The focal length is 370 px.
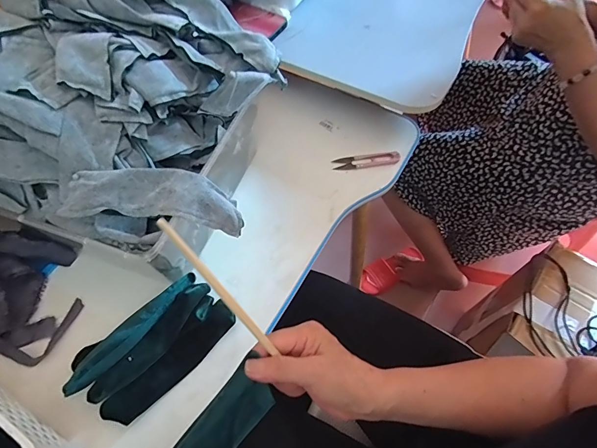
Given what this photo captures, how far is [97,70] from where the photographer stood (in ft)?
1.24

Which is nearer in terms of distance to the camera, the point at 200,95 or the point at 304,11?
the point at 200,95

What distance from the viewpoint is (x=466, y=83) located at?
935 mm

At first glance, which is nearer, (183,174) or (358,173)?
(183,174)

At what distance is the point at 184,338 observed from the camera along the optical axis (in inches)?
17.19

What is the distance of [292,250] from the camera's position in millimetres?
504

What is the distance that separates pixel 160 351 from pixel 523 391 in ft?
1.24

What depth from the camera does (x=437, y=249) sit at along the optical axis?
3.301ft

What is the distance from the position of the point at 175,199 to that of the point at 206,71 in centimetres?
15.8

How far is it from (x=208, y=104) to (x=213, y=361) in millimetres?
304

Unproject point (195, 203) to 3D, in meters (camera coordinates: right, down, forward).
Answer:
(-0.104, -0.021, 0.377)

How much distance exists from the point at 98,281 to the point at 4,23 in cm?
30.7

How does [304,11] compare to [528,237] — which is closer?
[304,11]

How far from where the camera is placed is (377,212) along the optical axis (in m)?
1.20

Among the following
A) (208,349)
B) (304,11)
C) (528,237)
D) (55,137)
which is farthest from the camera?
(528,237)

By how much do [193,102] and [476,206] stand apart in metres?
0.66

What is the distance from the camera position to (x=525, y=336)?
63.6 cm

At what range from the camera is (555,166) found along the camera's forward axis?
698 millimetres

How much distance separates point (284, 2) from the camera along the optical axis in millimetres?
656

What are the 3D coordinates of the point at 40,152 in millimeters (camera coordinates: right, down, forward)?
(-264, -73, 381)

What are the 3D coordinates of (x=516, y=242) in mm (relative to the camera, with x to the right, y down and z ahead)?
(535, 46, 913)

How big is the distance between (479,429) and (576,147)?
0.58 metres

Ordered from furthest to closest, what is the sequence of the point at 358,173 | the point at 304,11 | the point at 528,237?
the point at 528,237 > the point at 304,11 > the point at 358,173
